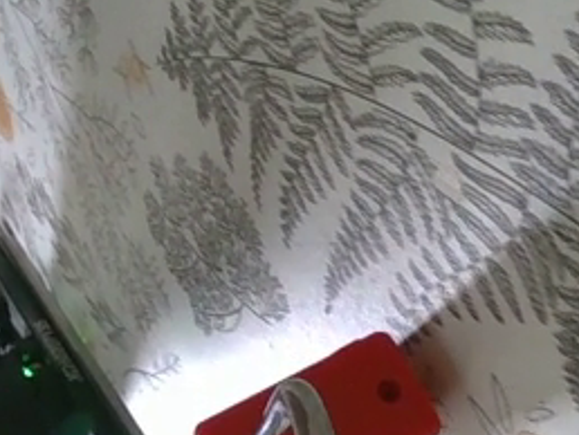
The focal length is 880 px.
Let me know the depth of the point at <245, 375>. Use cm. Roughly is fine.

24

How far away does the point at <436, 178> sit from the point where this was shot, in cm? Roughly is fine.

15

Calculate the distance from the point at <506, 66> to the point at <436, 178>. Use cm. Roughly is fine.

3

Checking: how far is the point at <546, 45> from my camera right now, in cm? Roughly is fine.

12

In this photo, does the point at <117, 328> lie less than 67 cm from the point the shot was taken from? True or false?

True.

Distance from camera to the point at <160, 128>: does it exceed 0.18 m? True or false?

True.

